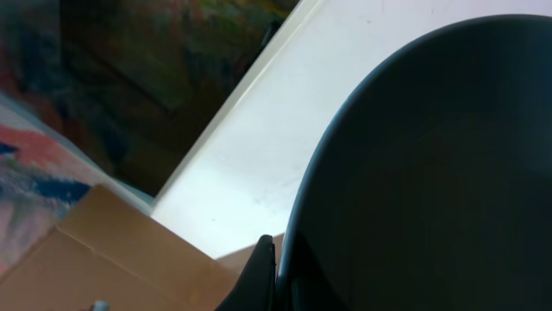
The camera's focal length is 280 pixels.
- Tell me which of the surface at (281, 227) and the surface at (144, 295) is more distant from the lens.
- Looks like the surface at (144, 295).
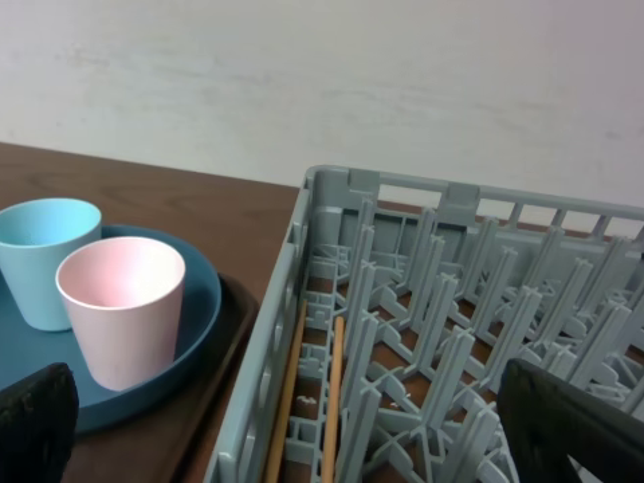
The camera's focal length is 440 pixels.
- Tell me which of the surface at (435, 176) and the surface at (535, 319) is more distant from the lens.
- Looks like the surface at (435, 176).
